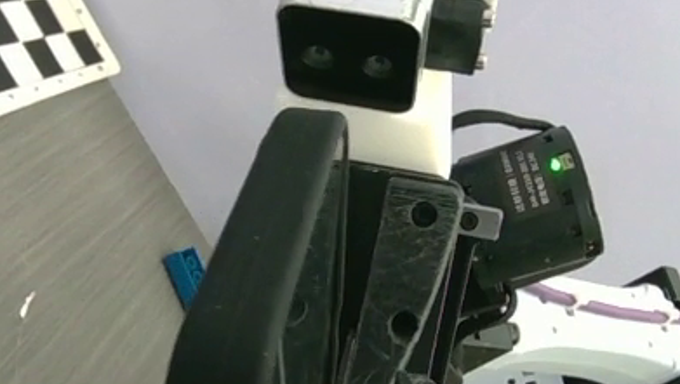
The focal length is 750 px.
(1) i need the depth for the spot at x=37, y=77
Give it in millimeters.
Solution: approx. 690 mm
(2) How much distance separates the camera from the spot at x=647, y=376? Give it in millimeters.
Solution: approx. 484 mm
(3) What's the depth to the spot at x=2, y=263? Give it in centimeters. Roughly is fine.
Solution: approx. 56 cm
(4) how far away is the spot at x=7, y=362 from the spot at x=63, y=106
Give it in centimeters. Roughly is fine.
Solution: approx. 27 cm
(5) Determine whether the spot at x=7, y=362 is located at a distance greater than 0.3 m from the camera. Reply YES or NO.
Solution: YES
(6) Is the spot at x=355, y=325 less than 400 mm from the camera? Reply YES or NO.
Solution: YES
